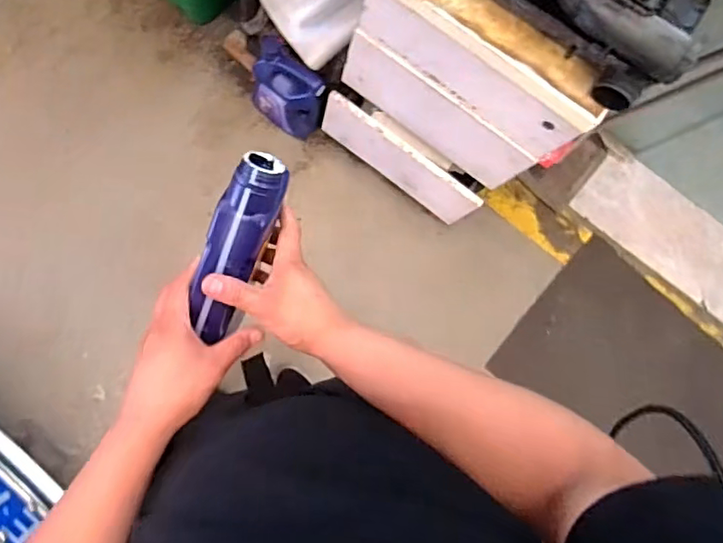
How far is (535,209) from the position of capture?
1858mm

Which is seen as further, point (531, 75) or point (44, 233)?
point (44, 233)

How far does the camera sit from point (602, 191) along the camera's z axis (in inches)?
75.05

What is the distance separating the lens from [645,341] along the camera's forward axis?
6.272 feet

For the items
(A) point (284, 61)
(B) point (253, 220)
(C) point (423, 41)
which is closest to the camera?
(B) point (253, 220)

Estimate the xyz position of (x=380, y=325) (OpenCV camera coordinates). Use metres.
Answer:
(0.058, 0.177, 1.913)

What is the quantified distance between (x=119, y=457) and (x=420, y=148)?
1.161m

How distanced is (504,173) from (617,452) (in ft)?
3.352

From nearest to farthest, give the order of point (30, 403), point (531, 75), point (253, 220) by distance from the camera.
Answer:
point (253, 220) → point (531, 75) → point (30, 403)

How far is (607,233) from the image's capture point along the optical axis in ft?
6.261

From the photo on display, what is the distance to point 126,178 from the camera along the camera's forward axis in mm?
1631

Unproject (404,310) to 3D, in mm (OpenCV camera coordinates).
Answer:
(138, 126, 1896)

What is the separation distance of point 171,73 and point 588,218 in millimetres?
1477

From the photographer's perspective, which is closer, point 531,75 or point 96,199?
point 531,75

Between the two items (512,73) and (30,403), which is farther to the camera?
(30,403)

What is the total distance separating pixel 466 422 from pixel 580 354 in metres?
1.533

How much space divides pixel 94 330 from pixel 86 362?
94 millimetres

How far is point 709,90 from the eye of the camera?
159.0 cm

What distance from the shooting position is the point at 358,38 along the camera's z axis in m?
1.160

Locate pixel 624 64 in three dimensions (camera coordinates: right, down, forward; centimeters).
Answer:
(40.5, -32.4, 86.6)

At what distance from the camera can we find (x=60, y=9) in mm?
1683

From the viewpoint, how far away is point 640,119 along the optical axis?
1798 mm

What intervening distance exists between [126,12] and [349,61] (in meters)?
0.976
